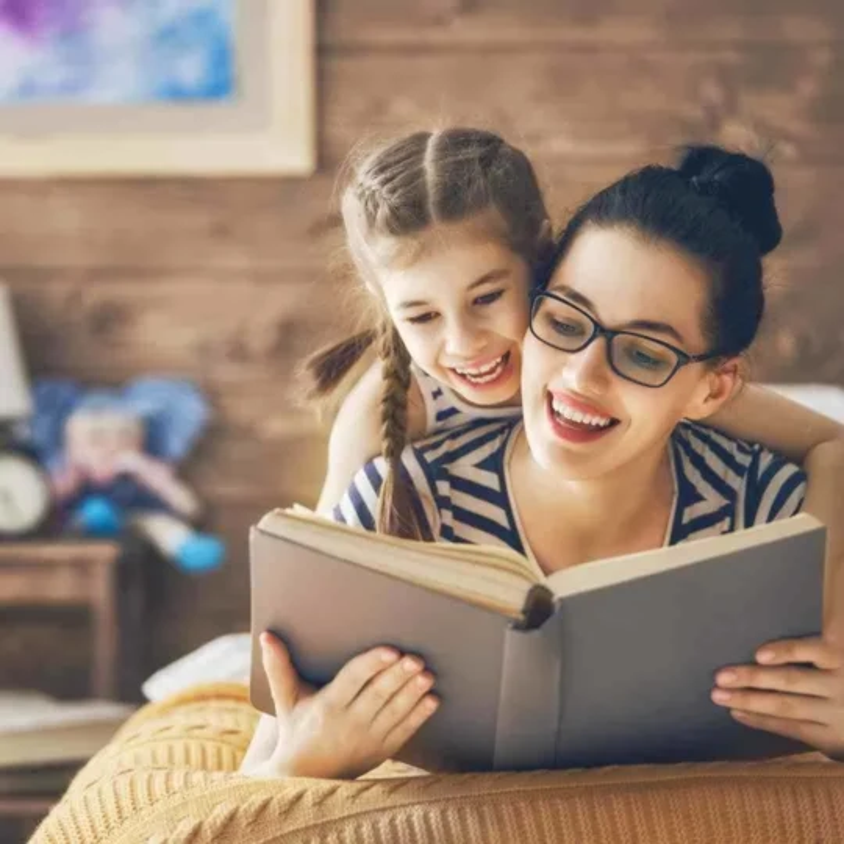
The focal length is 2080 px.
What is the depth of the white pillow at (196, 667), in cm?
243.8
